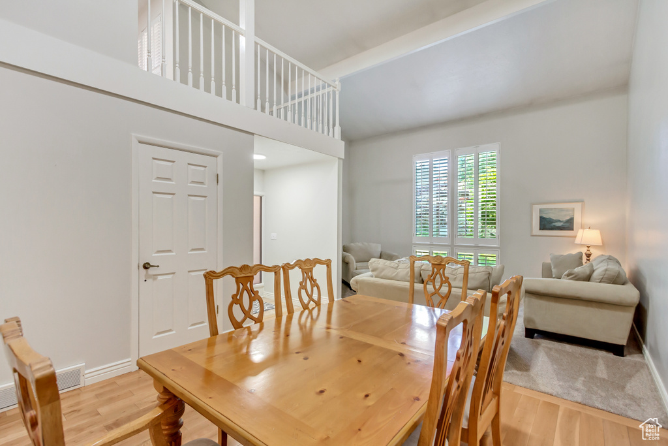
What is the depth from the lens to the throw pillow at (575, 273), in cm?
311.5
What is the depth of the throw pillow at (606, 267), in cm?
298.0
